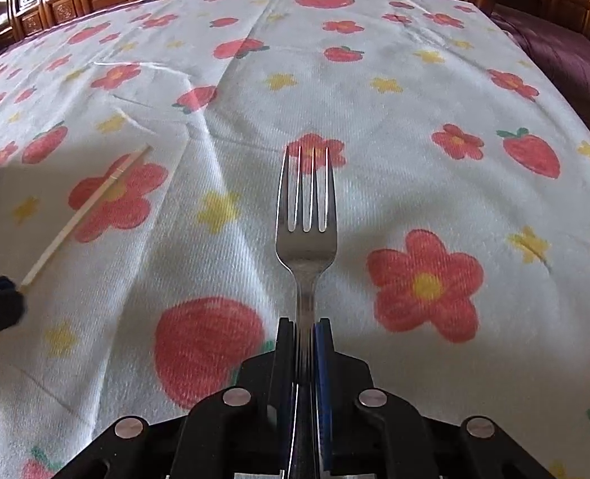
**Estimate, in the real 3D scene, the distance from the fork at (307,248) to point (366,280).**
approx 30 millimeters

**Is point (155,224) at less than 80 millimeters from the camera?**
No.

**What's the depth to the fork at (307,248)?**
That's 147 millimeters.

